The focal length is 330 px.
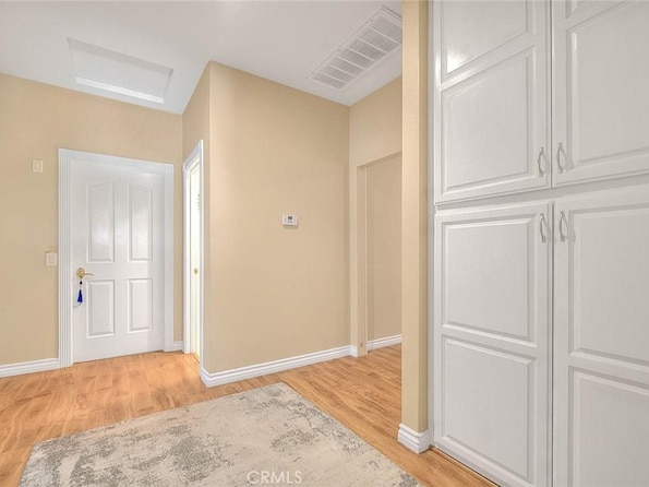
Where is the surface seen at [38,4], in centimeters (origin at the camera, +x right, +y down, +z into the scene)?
(-189, -158, 223)

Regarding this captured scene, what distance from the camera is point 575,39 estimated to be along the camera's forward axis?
130cm

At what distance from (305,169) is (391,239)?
134cm

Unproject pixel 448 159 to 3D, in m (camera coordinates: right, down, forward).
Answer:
(0.67, -0.45, 1.78)

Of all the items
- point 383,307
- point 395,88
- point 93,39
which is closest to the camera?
point 93,39

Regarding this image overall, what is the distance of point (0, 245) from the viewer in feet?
10.0

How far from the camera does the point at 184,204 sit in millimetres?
3786

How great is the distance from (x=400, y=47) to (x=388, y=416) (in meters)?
2.79

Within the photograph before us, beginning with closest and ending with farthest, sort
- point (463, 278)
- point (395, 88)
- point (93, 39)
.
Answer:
point (463, 278) → point (93, 39) → point (395, 88)

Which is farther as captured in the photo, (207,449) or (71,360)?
(71,360)

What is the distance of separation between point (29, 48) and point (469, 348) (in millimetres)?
3879

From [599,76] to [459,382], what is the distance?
4.86 ft

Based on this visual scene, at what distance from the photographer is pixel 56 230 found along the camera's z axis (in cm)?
328

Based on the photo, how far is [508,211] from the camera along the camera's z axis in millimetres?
1527

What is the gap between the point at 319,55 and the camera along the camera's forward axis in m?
2.79

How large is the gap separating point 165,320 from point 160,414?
1.67 meters

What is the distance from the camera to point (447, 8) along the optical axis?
69.8 inches

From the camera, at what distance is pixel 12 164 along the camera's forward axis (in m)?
3.10

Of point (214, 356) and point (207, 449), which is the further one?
point (214, 356)

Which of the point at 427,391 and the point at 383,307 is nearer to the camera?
the point at 427,391

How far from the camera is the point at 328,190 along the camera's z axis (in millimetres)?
3566

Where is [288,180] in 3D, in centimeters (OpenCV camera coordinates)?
(-35, -62, 330)

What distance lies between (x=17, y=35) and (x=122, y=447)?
303 cm
